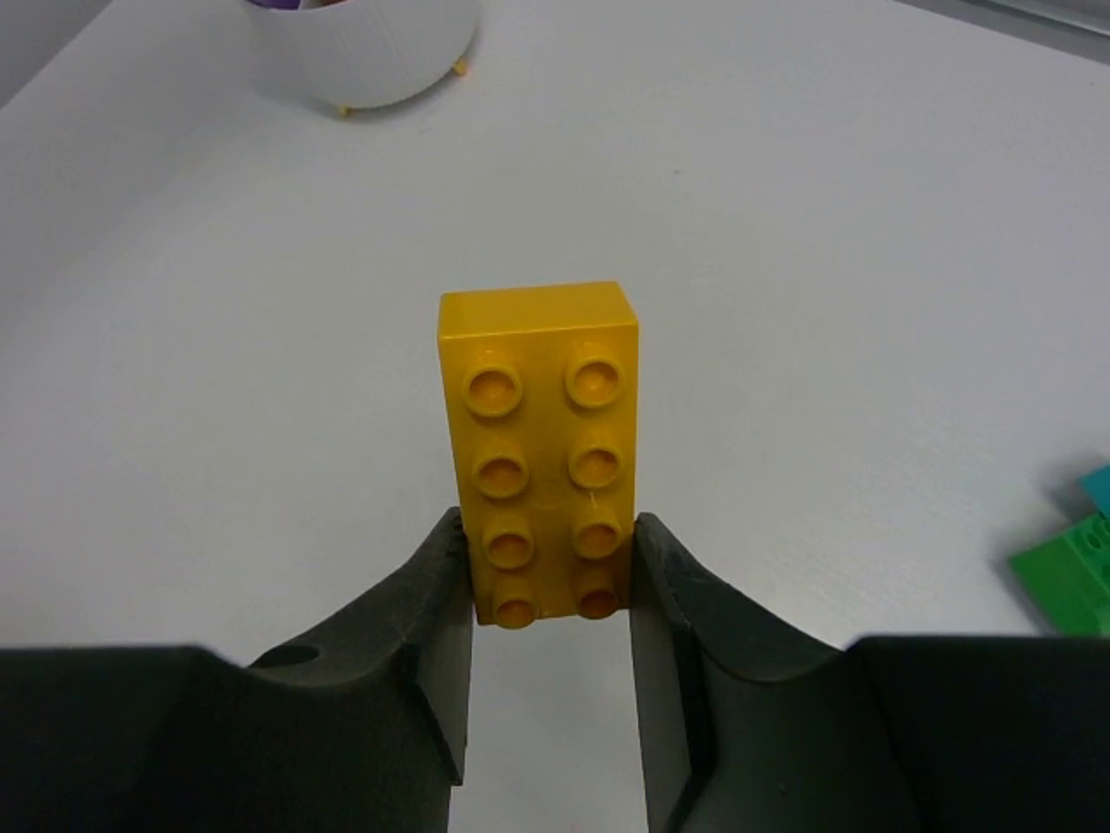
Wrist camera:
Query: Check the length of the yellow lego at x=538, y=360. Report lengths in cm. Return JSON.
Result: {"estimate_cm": 6.2}
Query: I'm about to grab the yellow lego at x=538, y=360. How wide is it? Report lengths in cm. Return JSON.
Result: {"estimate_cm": 3.0}
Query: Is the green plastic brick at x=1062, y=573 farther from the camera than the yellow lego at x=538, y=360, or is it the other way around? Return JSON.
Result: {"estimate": "green plastic brick"}
